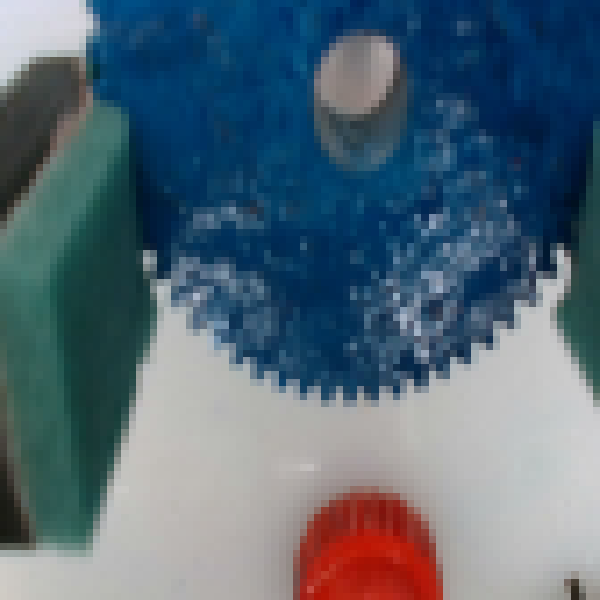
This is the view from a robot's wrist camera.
How far back from the lens is the spot at <467, 403>? A rough figure will do. Reply in plain English. -> It's about 32 cm away.
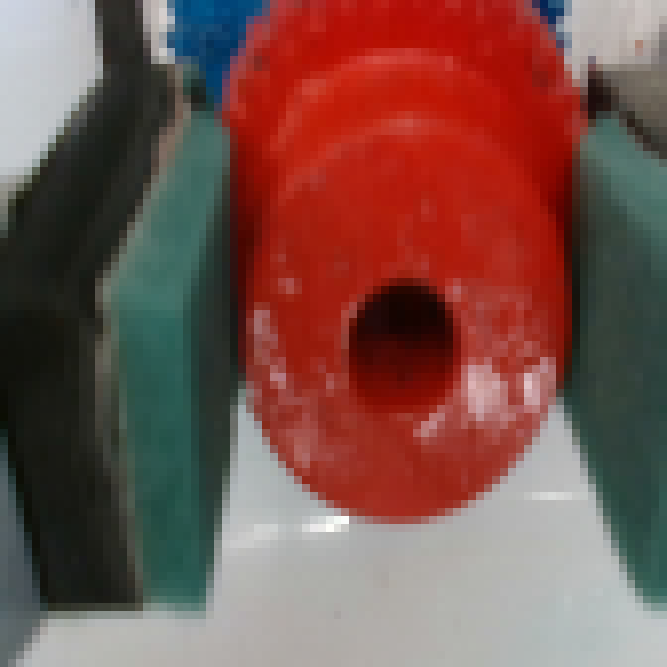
How far back from the lens is the spot at <504, 543>? A rough figure will do. Reply in plain English. -> It's about 34 cm away.
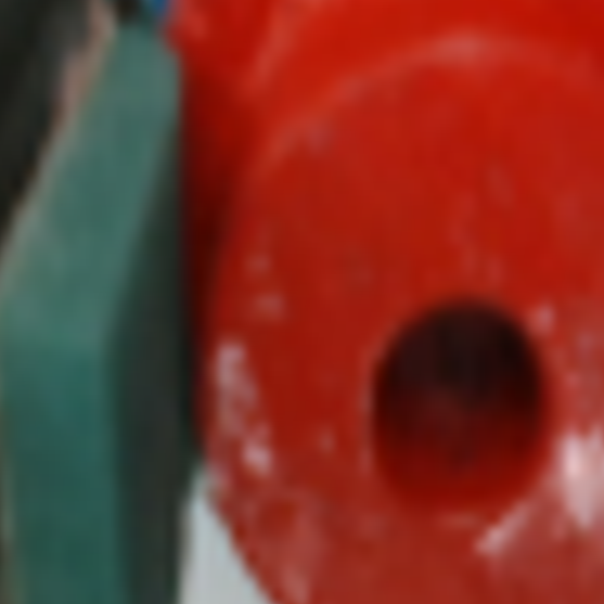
How far back from the lens is the spot at <481, 96>? A rough figure will do. Reply in plain English. -> It's about 9 cm away.
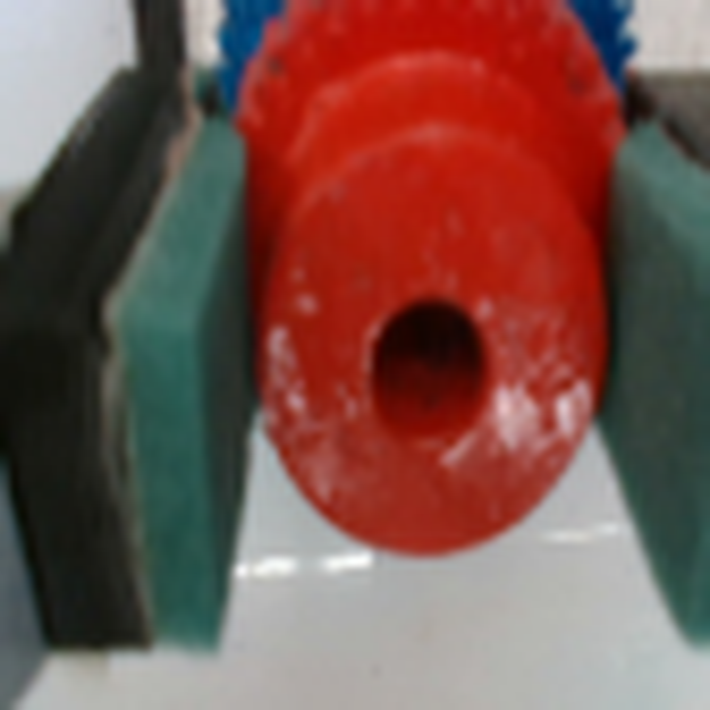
How far back from the lens is the spot at <359, 655>? A rough figure will do. Reply in plain English. -> It's about 36 cm away.
